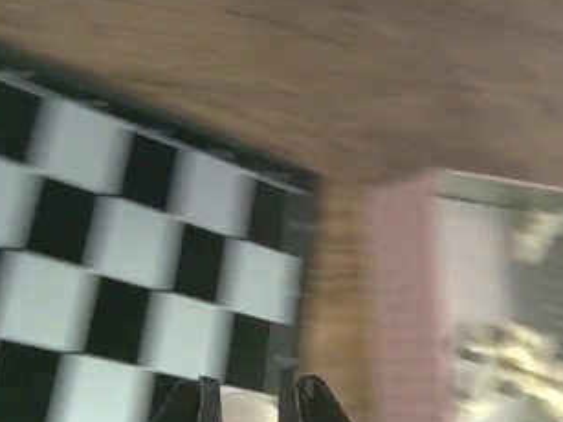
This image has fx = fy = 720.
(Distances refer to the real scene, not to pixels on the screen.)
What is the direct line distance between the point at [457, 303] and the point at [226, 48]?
~19.6 cm

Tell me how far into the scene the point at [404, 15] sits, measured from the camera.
~44.9 cm

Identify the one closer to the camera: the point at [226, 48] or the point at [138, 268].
the point at [138, 268]

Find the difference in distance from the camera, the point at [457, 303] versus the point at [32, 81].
~14.4 cm

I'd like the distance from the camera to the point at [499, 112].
~48.9 cm

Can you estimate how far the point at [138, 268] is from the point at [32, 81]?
~8.6 cm

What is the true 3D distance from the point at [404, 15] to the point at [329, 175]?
~13.2 cm

